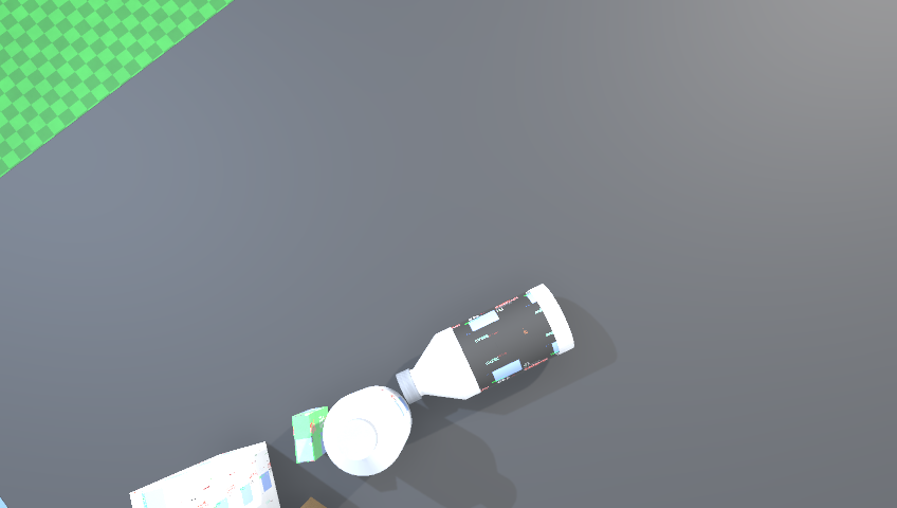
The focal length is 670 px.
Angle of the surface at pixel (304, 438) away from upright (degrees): 90
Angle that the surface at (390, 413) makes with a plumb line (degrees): 35
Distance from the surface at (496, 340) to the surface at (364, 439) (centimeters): 15
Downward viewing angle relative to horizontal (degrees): 81
